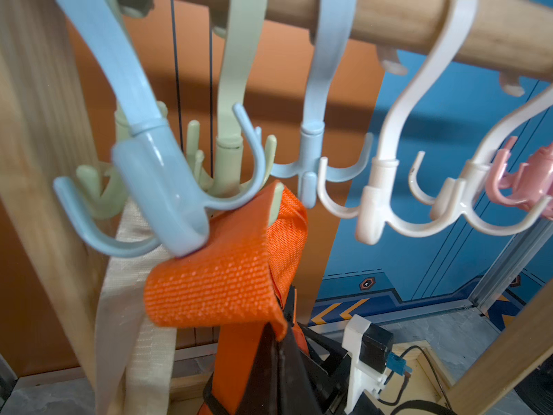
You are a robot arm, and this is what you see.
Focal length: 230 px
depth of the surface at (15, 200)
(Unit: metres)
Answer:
Somewhere near 0.091 m.
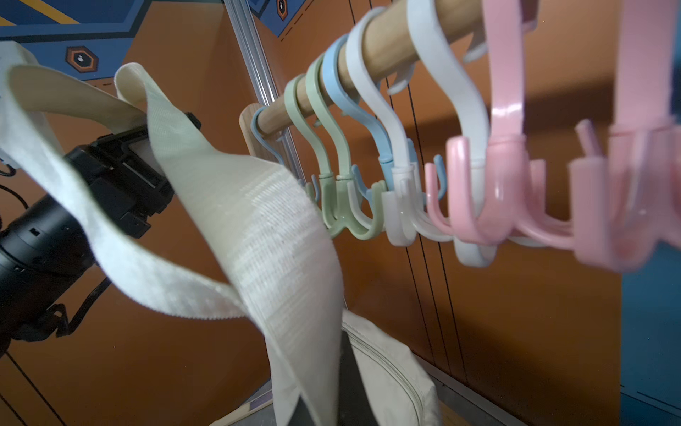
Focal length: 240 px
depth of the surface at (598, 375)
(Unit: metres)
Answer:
Somewhere near 0.303 m.
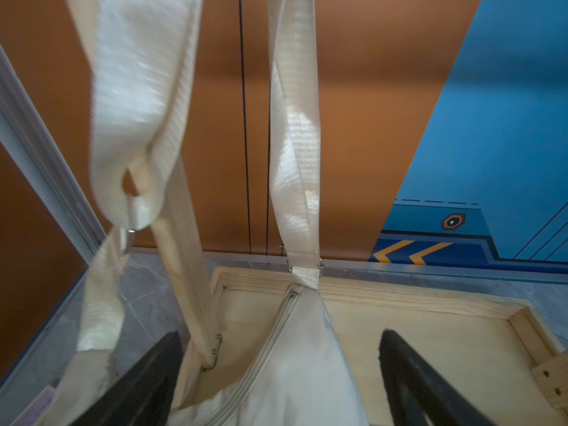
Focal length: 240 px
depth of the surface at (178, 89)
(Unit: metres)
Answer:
Somewhere near 0.122 m.
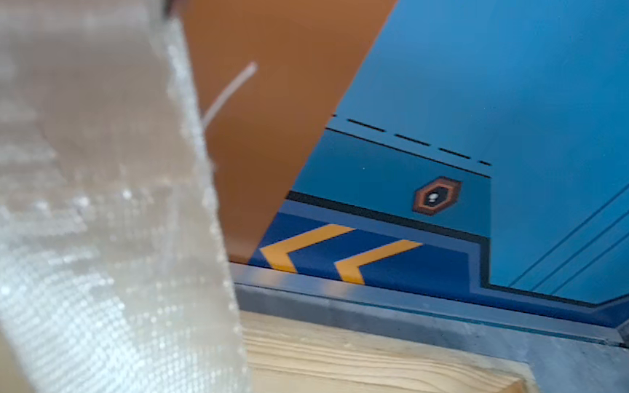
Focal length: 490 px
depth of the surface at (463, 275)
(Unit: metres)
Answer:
Somewhere near 0.560 m.
